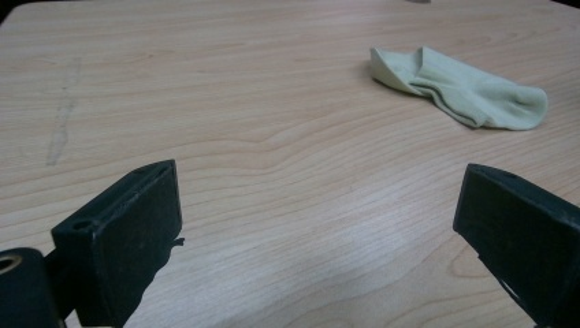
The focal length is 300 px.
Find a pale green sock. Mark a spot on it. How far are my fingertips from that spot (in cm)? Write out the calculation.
Where the fingertips would meet: pixel (315, 183), depth ≈ 11.4 cm
Pale green sock: pixel (482, 99), depth ≈ 23.7 cm
Ahead = object depth - fingertip depth = 23.7 - 11.4 = 12.3 cm
Right of the fingertips ≈ 14.5 cm
Down from the fingertips ≈ -6.0 cm
Distance = √(ahead² + right² + down²) = √(12.3² + 14.5² + (-6.0)²) = 19.9 cm
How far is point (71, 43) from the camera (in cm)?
29.8
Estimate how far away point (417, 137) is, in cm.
20.7
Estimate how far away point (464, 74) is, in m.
0.257
